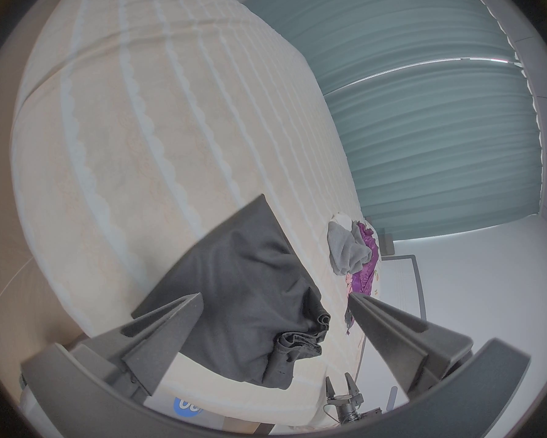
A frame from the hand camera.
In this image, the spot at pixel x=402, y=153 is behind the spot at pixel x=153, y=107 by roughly 1003 mm.
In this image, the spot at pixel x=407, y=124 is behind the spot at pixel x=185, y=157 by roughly 827 mm.
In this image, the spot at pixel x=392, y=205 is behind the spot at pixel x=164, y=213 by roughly 1286 mm.
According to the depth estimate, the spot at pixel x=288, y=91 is 442 mm from the camera.
